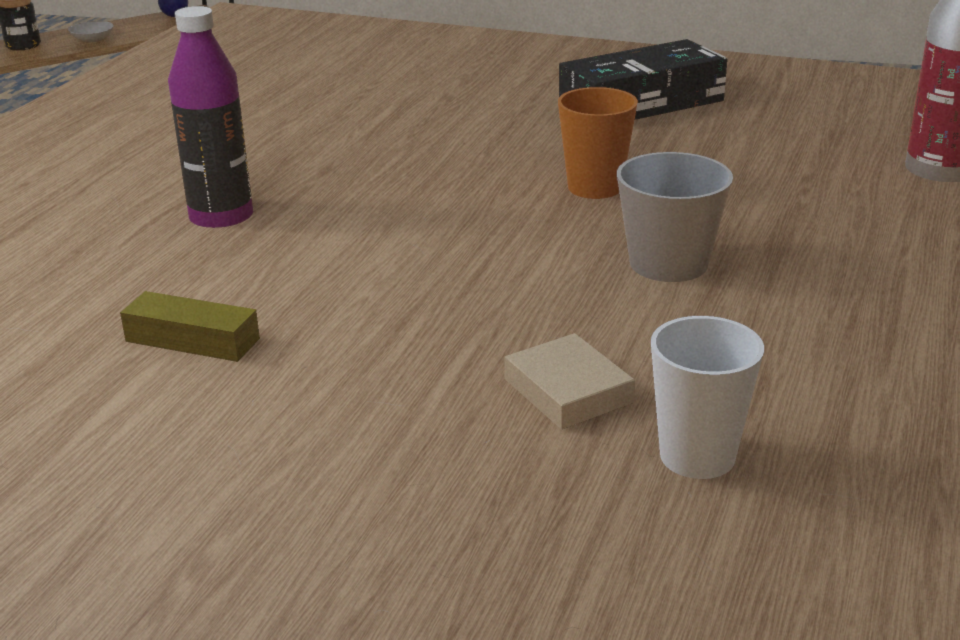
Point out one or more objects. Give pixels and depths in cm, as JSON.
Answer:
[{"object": "box", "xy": [653, 76], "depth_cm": 129.5}]

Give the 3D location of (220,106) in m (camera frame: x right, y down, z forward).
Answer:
(-0.220, -0.181, 1.055)

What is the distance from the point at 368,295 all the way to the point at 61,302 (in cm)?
24.5

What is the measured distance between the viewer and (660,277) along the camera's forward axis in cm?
100.4

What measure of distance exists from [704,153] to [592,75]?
0.488 feet

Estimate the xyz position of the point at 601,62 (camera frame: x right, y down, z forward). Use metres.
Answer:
(0.129, -0.273, 1.321)

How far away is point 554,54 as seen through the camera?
1498 mm

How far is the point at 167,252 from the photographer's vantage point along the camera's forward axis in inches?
42.00

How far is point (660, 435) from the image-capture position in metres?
0.79

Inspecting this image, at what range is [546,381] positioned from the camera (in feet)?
2.77

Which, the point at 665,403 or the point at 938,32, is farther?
the point at 938,32

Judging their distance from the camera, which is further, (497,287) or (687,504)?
(497,287)

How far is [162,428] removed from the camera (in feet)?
2.76

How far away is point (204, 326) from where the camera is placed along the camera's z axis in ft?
2.98

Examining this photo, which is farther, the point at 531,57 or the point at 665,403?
the point at 531,57

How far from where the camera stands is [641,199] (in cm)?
96.6

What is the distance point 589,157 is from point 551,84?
31.5cm

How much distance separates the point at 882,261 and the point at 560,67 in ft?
1.46
